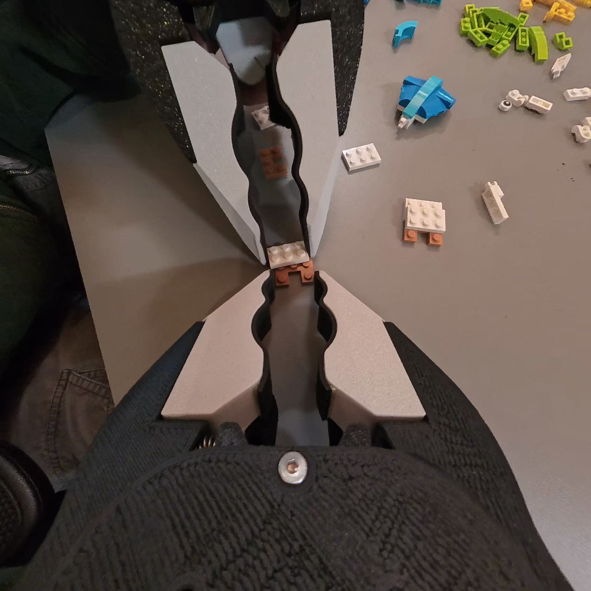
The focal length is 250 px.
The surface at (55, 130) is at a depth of 19.2 cm.
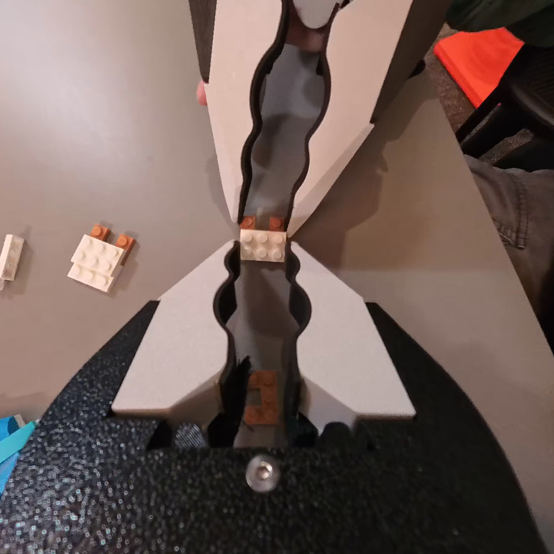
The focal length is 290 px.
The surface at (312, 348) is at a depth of 7.9 cm.
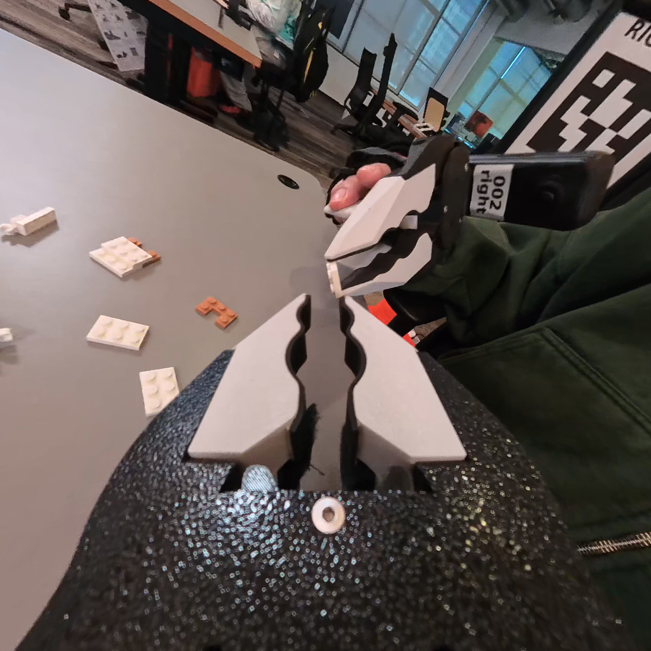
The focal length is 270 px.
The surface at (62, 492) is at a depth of 10.8 cm.
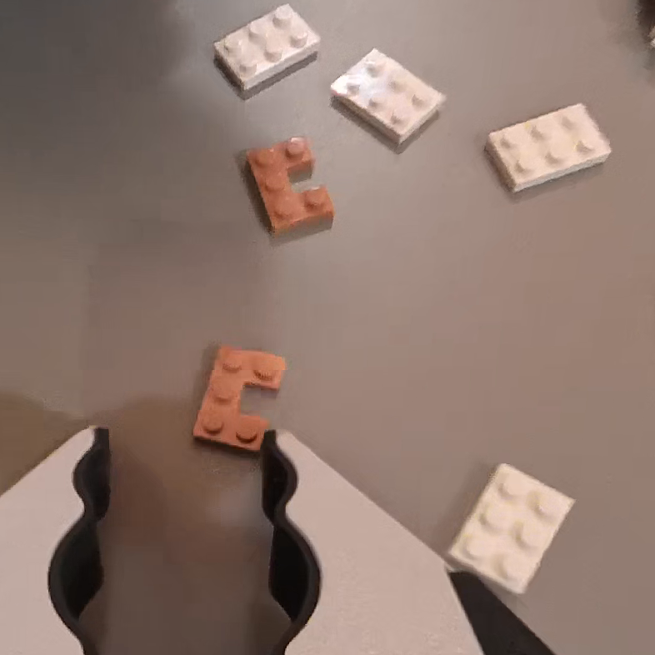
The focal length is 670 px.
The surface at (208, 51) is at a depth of 21.1 cm.
